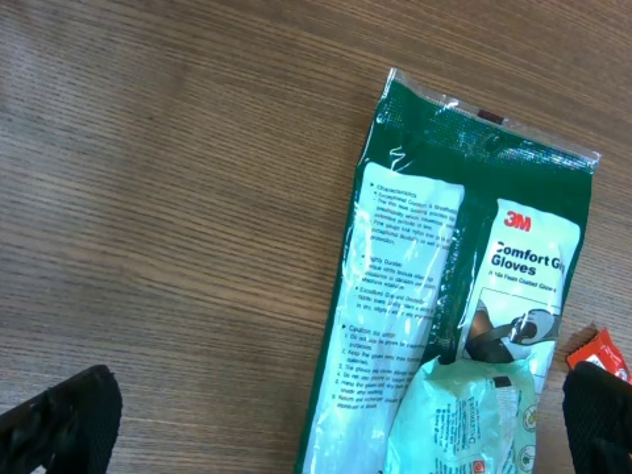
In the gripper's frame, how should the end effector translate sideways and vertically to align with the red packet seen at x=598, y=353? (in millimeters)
right by 149 millimeters / down by 98 millimeters

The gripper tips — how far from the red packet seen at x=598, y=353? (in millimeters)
217 millimeters

